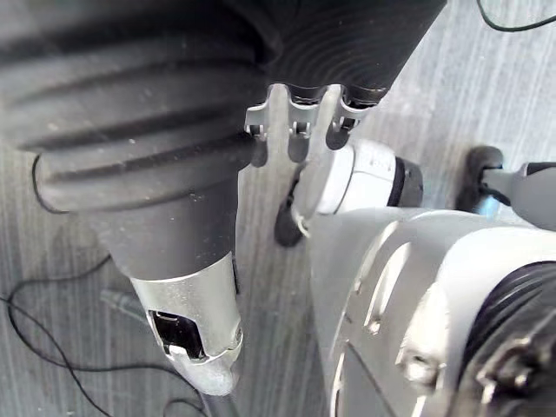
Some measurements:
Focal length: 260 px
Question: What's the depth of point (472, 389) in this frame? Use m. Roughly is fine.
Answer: 0.09 m

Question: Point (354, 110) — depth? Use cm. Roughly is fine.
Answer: 14 cm

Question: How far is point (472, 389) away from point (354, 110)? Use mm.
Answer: 132 mm

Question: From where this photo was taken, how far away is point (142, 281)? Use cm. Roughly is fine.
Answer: 7 cm

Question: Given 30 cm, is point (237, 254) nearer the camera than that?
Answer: no

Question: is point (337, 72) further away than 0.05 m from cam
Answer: yes

